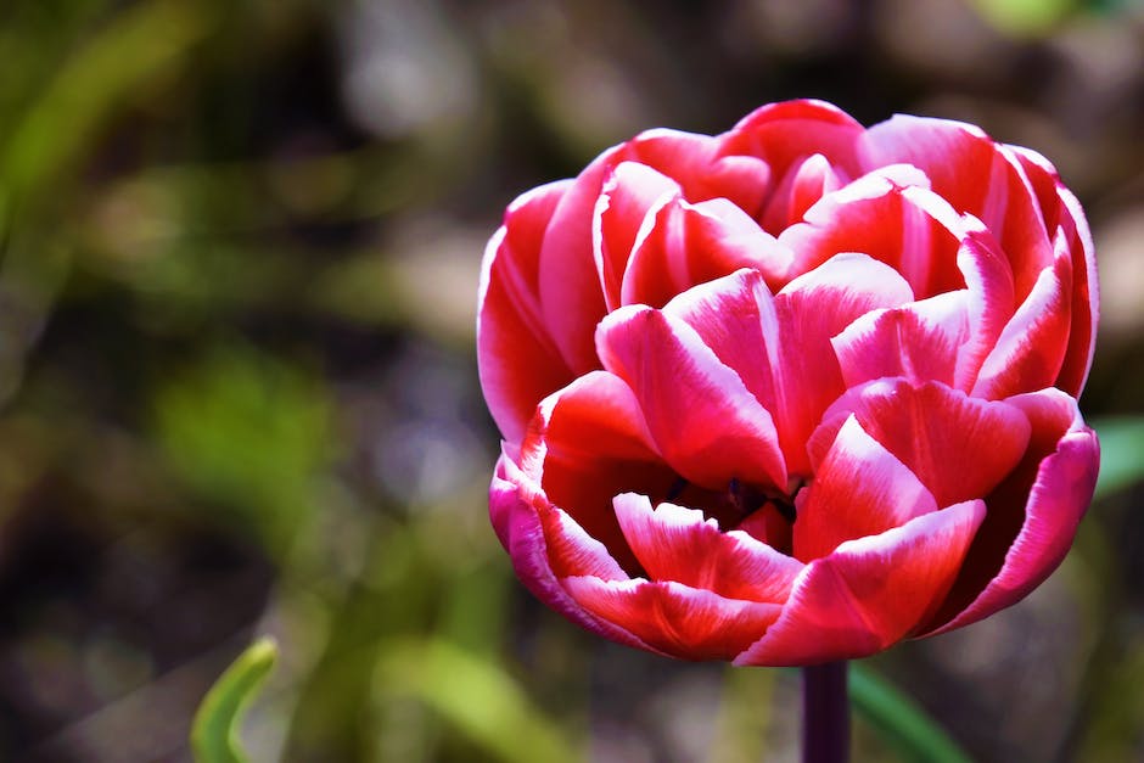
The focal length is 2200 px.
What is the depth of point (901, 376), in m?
0.272
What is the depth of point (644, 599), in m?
0.269
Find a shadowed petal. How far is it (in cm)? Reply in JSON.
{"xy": [869, 590], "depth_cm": 26.4}
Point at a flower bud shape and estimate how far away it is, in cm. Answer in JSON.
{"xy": [789, 382], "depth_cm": 28.2}
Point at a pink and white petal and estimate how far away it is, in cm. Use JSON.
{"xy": [519, 315], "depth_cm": 30.8}
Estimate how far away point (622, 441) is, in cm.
29.4
